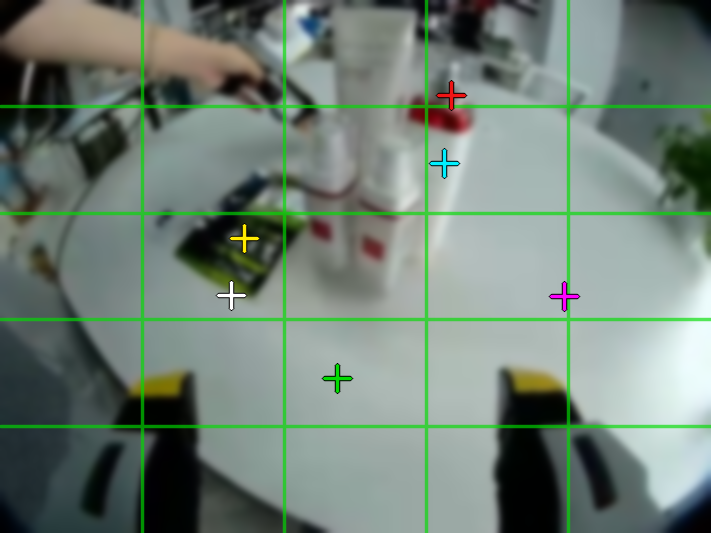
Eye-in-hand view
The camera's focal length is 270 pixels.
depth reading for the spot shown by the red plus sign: 12.7 centimetres.
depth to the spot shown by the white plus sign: 20.7 centimetres.
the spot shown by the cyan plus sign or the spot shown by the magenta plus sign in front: The spot shown by the cyan plus sign.
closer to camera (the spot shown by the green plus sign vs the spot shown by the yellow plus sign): The spot shown by the green plus sign.
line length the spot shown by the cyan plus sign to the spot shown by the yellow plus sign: 18.5 centimetres.
